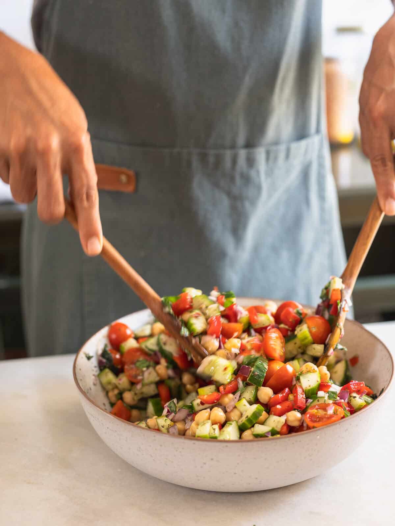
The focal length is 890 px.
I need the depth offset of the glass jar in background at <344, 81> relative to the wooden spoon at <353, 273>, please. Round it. around 0.78 m
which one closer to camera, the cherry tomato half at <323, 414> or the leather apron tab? the cherry tomato half
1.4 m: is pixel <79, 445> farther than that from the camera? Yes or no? no
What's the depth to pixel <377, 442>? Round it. around 0.73 m
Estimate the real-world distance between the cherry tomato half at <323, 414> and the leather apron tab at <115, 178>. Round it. around 0.41 m
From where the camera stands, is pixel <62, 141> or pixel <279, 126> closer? pixel <62, 141>
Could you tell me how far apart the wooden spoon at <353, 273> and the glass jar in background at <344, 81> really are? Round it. around 0.86 m
